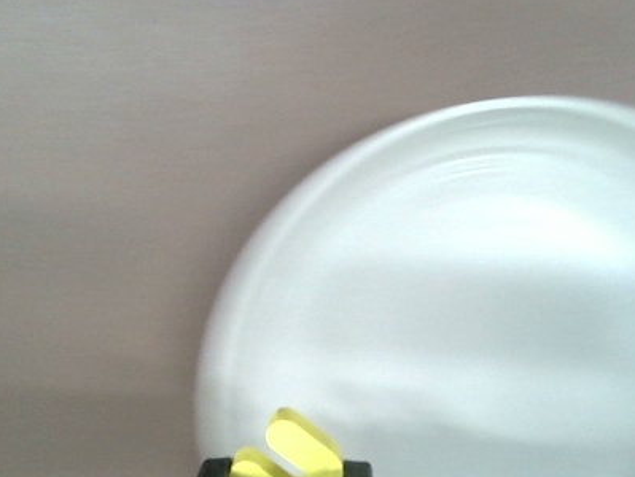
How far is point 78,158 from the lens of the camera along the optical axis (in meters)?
0.216

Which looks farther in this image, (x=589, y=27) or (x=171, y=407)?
(x=171, y=407)

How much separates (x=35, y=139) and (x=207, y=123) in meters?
0.060

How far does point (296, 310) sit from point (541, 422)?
0.097m

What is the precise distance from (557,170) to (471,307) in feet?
0.174

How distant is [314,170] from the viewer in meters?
0.213

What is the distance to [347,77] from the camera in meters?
0.209

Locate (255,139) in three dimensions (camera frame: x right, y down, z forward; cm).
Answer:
(-2.1, -3.4, 21.2)

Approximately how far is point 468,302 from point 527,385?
3.7 cm

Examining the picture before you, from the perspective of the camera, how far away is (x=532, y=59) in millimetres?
206

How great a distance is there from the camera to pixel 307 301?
20.6 centimetres

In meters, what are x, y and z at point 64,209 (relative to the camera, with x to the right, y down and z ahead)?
(-0.089, -0.010, 0.218)

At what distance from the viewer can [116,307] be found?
0.221m

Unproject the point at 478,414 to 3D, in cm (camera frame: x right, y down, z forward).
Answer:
(5.7, 6.3, 21.4)

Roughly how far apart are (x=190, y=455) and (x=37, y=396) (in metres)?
0.061

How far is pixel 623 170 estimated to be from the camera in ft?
0.639

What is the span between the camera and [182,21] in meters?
0.209

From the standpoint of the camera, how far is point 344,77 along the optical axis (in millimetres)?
209

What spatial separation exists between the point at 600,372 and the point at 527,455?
0.039 m
